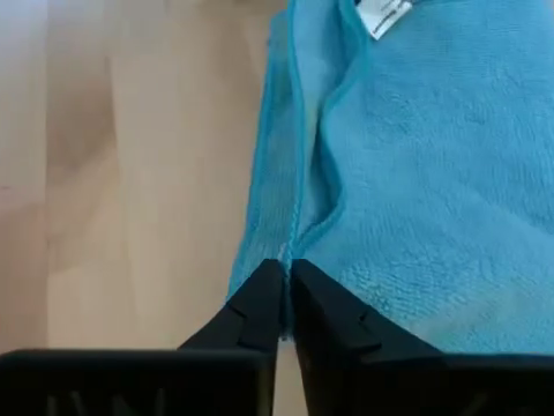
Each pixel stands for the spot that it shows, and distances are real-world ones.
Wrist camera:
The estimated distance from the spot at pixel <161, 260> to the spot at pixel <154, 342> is 4 centimeters.
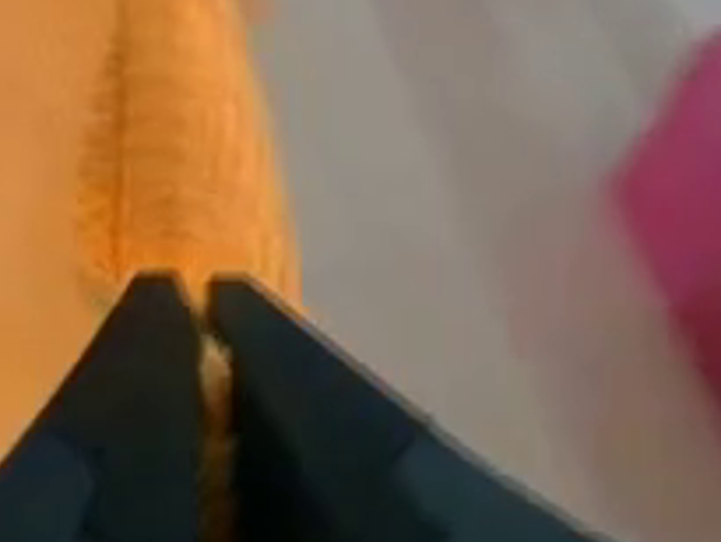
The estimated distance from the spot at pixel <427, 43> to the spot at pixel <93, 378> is 35 centimeters.
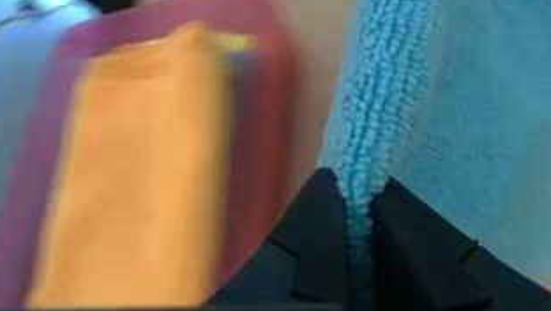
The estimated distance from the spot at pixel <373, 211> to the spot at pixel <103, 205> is 24 centimeters.
